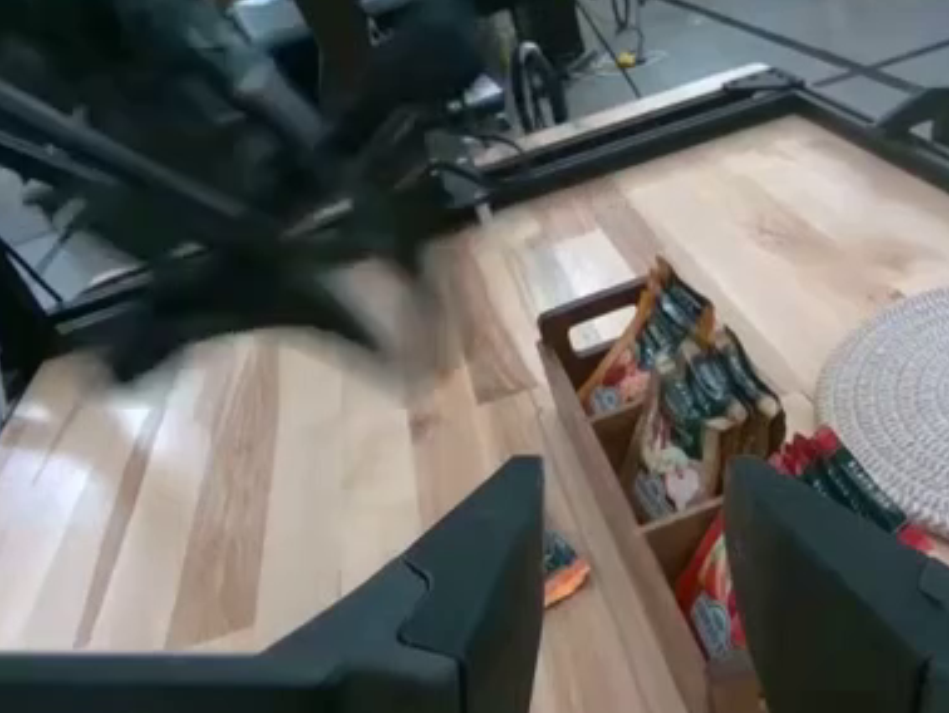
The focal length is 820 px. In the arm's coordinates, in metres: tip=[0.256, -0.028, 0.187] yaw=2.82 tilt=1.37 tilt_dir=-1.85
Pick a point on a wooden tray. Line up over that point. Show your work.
Wooden tray: at (719, 686)
Where the gripper would land: below the image
Gap right in the image ≈ 0.009 m
Gap up in the image ≈ 0.073 m
Image right, in the arm's axes = (cos(yaw), sin(yaw)) = (cos(2.82), sin(2.82)) = (-0.949, 0.316)
Image up, in the arm's axes = (-sin(yaw), cos(yaw)) = (-0.316, -0.949)
Move = gap right × image right + gap up × image up = 0.009 × (-0.949, 0.316) + 0.073 × (-0.316, -0.949) = (-0.032, -0.066) m
Target = tip + move = (0.256, -0.028) + (-0.032, -0.066) = (0.224, -0.094) m
Distance to move = √((-0.032)² + (-0.066)²) = 0.073 m
Lined up before moving (within 0.02 m)? 0.073 ≥ 0.02, so no
